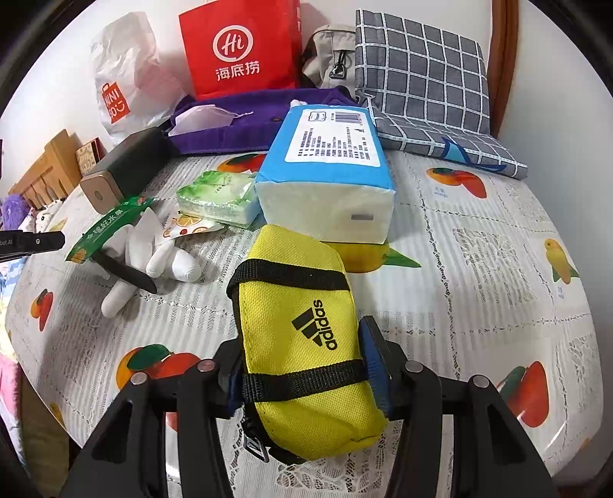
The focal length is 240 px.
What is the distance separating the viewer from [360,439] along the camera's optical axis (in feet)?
0.257

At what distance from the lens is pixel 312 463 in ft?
0.294

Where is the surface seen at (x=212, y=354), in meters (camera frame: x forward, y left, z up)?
(0.128, 0.061, -0.058)

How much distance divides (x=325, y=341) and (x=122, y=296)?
0.535 ft

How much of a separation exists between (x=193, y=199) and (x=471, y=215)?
0.857ft

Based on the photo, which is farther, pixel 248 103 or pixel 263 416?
pixel 248 103

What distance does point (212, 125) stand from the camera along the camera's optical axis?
1.036 ft

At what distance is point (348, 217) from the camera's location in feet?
0.506

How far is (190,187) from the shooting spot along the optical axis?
0.614 ft

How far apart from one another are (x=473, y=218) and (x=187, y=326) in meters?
0.264

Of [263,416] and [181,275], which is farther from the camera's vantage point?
[181,275]

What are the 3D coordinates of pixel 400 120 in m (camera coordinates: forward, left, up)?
(0.293, -0.134, 0.210)

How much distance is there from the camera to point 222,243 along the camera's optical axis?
0.182m

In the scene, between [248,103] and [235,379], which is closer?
[235,379]

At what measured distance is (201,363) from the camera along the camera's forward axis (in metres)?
0.075

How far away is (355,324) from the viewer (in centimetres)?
11.0

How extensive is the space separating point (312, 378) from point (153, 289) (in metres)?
0.136

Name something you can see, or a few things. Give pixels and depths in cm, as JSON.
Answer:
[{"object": "yellow pouch", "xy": [303, 345], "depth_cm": 9.3}]
